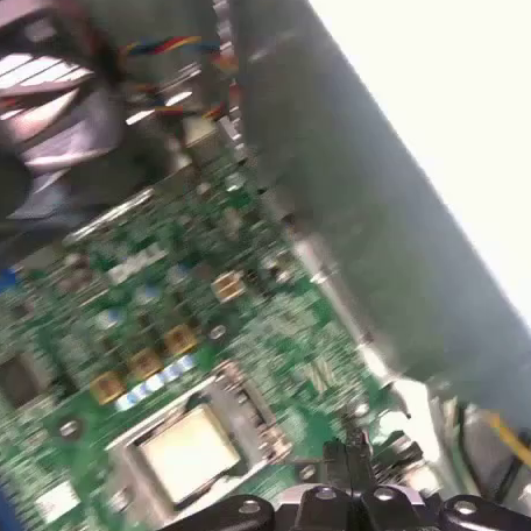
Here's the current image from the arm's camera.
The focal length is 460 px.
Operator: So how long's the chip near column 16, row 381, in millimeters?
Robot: 19mm
